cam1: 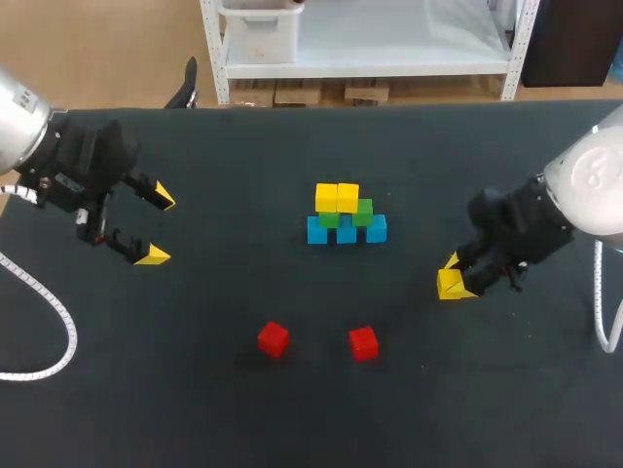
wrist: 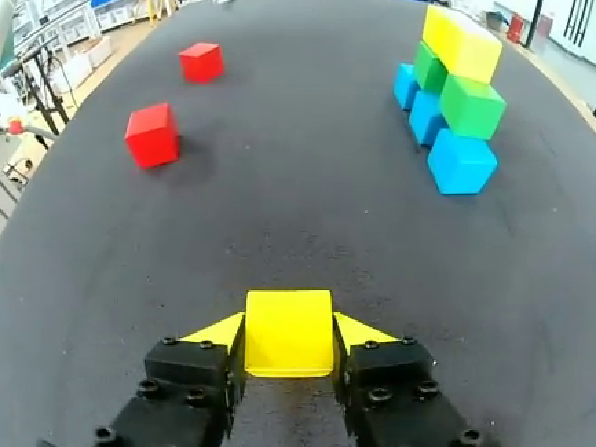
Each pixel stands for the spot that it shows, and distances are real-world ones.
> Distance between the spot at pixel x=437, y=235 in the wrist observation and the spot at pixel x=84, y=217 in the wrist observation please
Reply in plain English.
About 8.6 inches apart.
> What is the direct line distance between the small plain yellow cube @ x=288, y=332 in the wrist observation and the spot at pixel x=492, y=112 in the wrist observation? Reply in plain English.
About 6.0 inches, straight-line.
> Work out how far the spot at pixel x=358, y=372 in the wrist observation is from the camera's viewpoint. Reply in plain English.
It's 2.5 inches away.
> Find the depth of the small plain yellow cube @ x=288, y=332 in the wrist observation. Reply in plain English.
About 3.6 inches.
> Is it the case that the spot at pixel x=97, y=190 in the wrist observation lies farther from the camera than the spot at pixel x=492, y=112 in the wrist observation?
yes
